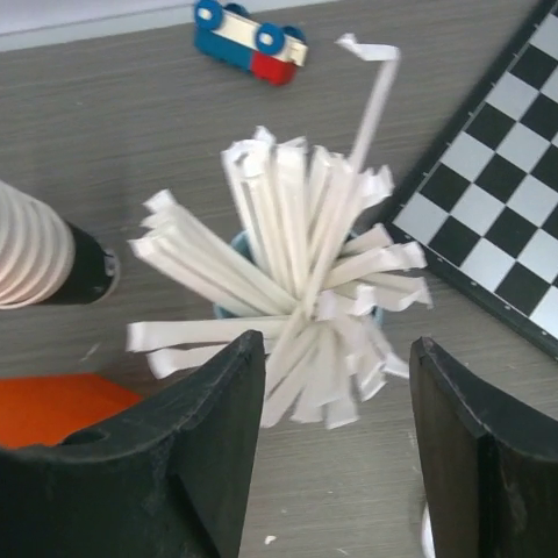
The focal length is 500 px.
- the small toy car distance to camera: 45.0 centimeters.
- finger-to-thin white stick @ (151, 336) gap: 14.2 centimeters.
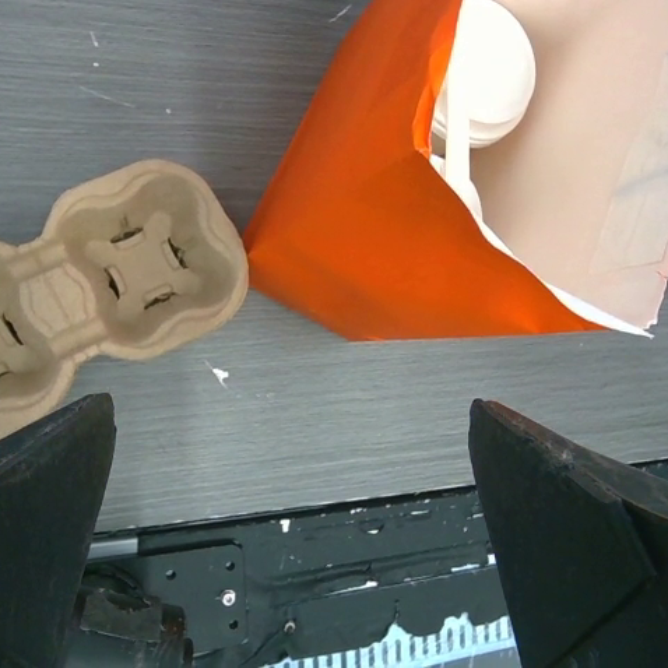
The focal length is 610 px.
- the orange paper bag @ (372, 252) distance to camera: 25.8 centimeters.
